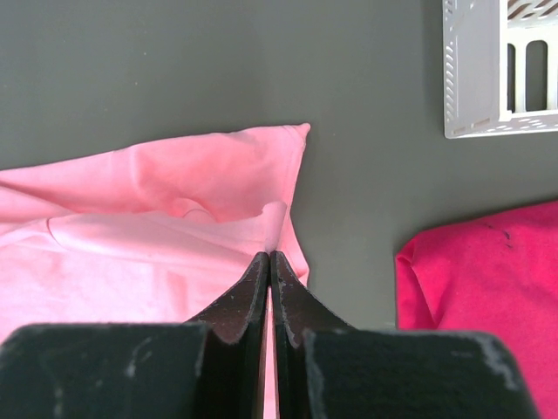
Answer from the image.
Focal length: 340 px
how much behind point <547, 113> is point <340, 209>
(Unit: inches) Tell me briefly.
Just about 3.9 inches.

I'd like the distance from the camera to point <105, 68>. (Unit: inches) Tell me briefly.
It's roughly 12.4 inches from the lens.

Tell me the distance between the camera and point <118, 290>. (Unit: inches) Tell me briefly.
About 13.1 inches.

How much distance separates the camera from point <528, 343>, in inches? Tell me briefly.
10.1 inches, roughly.

